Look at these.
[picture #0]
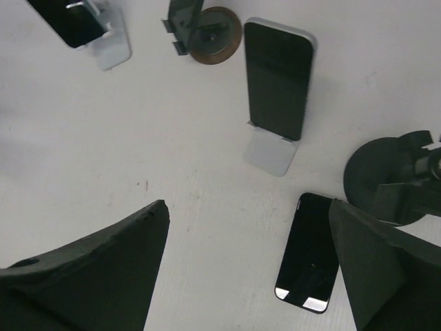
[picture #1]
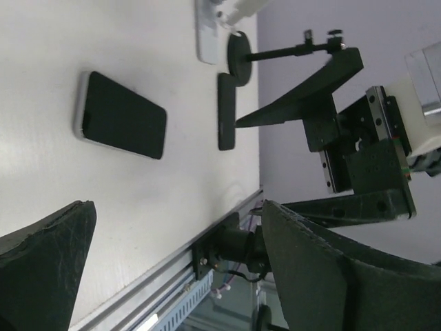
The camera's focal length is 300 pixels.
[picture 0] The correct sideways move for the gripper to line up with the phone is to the right.
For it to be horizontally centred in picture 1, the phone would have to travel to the right.
